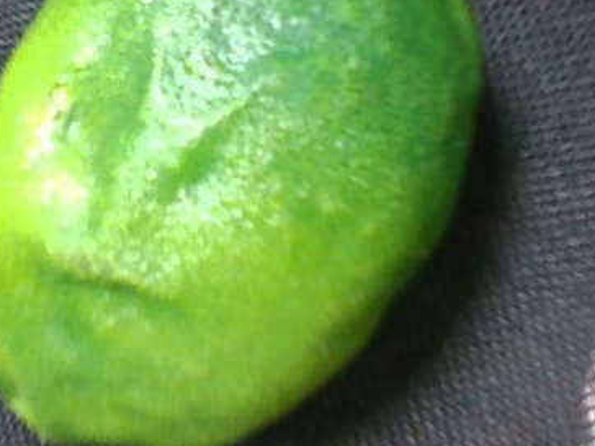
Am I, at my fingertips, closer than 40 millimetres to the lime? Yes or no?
Yes.

